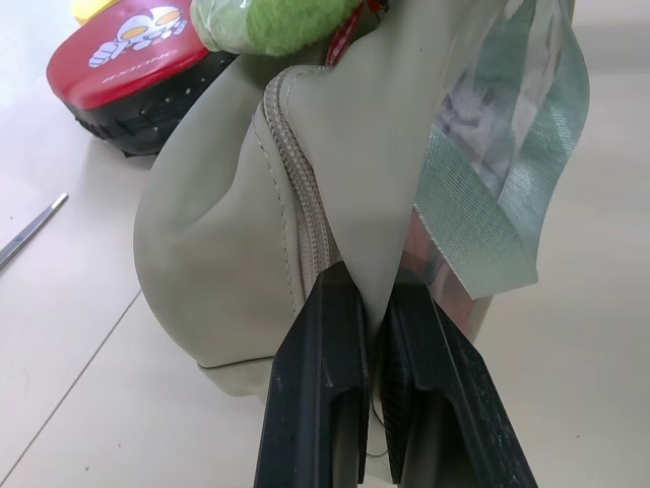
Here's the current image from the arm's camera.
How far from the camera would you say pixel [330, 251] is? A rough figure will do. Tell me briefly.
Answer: Approximately 4 inches.
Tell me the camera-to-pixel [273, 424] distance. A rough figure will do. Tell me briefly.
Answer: About 2 inches.
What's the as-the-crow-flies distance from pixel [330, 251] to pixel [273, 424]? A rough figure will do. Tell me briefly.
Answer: Roughly 2 inches.
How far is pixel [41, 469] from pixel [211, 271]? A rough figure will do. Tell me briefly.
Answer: 8 inches
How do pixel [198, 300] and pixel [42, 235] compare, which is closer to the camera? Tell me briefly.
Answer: Closer: pixel [198, 300]
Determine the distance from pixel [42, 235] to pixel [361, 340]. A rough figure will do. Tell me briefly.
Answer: Estimated: 14 inches.
